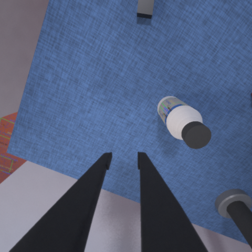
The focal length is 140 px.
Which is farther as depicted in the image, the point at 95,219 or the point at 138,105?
the point at 95,219

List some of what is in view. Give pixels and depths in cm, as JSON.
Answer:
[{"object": "bottle", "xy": [184, 122], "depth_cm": 16.6}]

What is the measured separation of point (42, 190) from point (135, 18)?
1.618 feet

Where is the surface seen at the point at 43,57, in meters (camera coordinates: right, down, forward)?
(-0.139, -0.118, 0.253)

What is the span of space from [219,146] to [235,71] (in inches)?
6.31

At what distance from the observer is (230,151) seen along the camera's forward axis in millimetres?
305

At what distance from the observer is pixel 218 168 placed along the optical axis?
1.063 feet

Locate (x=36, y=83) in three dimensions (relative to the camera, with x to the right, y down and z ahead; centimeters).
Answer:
(-16.0, -7.8, 27.0)

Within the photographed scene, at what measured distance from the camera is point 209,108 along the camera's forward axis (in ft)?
0.888

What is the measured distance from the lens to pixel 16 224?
13.56 inches

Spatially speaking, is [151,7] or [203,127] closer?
[203,127]

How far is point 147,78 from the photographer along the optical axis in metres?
0.256

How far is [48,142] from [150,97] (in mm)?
237

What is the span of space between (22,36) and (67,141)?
276mm

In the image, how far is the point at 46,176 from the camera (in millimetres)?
480

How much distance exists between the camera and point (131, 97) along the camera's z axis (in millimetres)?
271

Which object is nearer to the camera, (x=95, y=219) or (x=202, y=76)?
(x=202, y=76)

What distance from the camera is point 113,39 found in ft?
0.776
